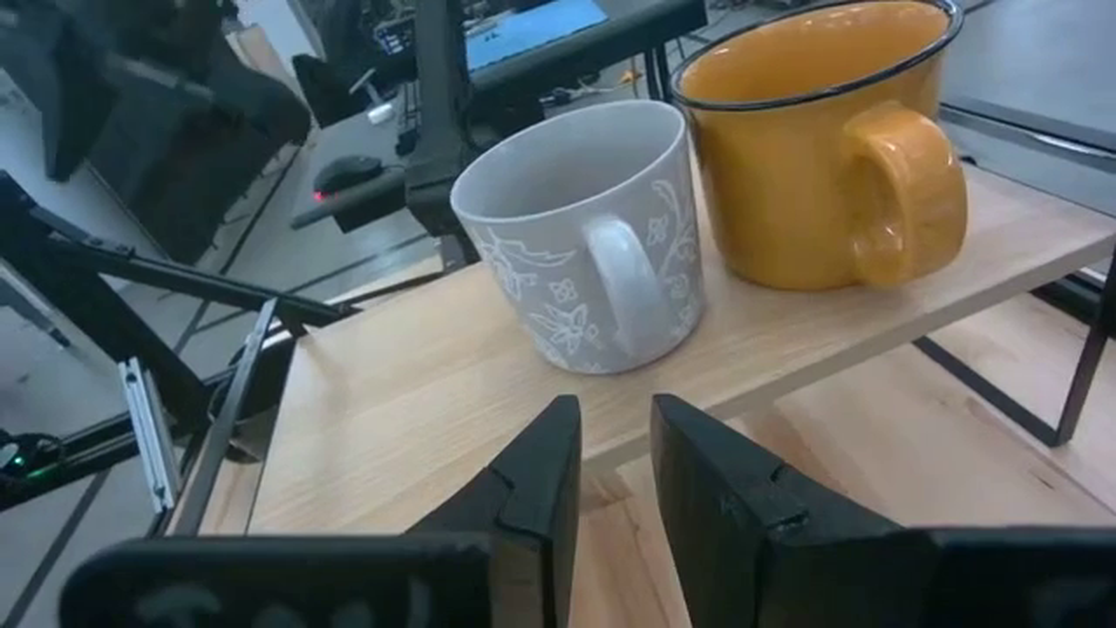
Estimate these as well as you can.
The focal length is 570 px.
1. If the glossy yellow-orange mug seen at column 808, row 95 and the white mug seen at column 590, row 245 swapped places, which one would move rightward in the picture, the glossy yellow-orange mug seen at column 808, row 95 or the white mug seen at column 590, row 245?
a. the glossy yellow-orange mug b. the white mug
b
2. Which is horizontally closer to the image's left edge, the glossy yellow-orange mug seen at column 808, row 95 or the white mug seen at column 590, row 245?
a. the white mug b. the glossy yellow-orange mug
a
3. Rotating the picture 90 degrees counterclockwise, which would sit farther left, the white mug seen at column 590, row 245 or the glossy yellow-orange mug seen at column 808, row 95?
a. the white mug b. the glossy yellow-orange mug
b
